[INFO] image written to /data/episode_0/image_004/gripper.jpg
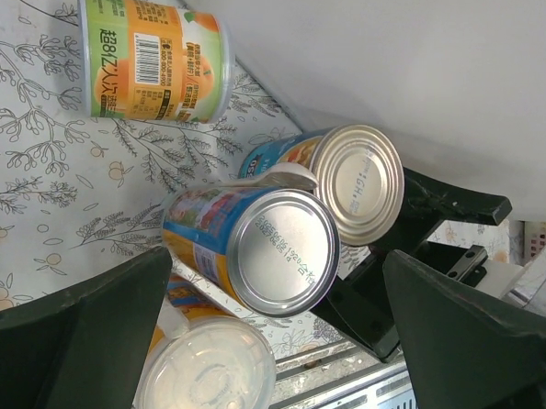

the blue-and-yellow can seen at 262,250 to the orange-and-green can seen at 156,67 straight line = 5 inches
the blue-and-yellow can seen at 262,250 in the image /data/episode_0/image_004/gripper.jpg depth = 7 inches
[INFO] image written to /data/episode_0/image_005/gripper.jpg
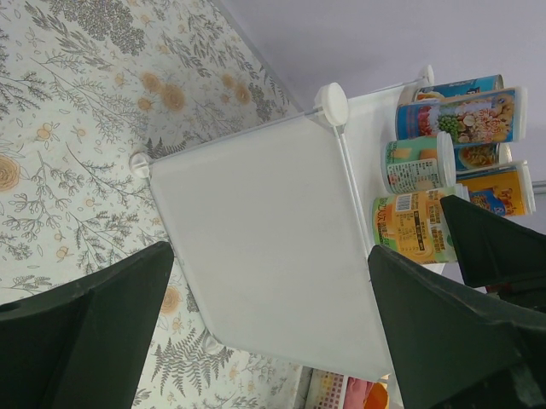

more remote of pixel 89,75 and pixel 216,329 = pixel 216,329
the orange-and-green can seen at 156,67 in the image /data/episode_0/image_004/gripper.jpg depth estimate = 8 inches
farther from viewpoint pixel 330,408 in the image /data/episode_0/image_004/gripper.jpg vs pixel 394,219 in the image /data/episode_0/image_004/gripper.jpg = pixel 330,408 in the image /data/episode_0/image_004/gripper.jpg
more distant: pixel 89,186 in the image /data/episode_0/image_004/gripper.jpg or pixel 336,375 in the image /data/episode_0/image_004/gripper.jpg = pixel 336,375 in the image /data/episode_0/image_004/gripper.jpg
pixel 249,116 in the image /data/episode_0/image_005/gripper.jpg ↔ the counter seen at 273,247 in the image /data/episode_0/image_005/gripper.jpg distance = 15 inches
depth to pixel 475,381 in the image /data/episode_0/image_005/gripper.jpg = 3 inches
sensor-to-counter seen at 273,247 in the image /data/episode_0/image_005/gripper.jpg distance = 15 inches
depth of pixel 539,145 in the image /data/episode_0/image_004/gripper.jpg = 8 inches
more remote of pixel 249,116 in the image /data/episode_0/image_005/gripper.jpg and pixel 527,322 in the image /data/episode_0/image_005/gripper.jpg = pixel 249,116 in the image /data/episode_0/image_005/gripper.jpg
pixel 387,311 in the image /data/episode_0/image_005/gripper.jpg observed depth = 5 inches
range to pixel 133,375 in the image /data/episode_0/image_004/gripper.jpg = 5 inches
